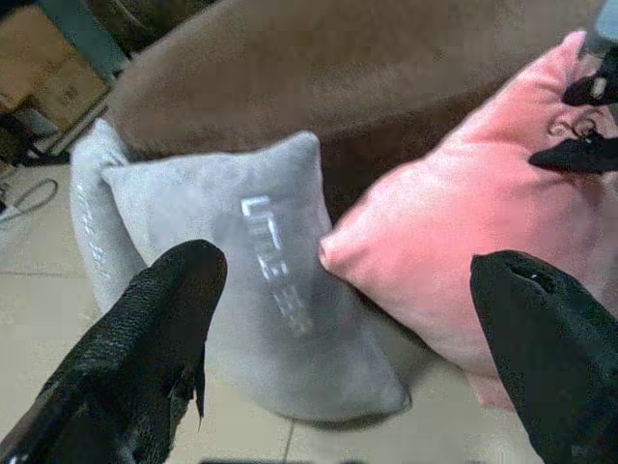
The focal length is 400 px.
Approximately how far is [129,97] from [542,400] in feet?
1.927

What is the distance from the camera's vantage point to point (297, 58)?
390 millimetres

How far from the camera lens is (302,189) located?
0.330 meters

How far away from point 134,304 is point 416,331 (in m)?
0.370

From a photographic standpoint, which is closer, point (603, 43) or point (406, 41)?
point (603, 43)

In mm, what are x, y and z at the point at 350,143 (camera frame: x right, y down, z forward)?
(36, -86, 381)

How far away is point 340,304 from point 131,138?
0.359m

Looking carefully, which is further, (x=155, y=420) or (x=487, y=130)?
(x=487, y=130)

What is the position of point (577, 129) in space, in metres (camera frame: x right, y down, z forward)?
(0.186, -0.073, 0.274)

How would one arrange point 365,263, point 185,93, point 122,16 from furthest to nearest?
point 122,16 → point 185,93 → point 365,263

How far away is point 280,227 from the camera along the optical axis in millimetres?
336

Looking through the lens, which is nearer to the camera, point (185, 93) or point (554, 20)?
point (554, 20)

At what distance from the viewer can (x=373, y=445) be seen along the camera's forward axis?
0.517 metres

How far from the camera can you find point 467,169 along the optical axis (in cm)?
29.0

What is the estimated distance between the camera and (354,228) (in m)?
0.343

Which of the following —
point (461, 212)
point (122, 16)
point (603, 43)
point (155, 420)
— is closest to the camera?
point (155, 420)

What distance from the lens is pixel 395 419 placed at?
0.525 meters

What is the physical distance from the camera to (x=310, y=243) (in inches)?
13.98

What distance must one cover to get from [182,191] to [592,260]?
34.1cm

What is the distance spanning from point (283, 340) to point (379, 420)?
0.236 metres

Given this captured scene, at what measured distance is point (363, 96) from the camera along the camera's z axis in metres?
0.356

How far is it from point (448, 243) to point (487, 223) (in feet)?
0.103

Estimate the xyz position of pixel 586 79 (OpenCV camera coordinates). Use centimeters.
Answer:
(18.9, -10.6, 27.0)
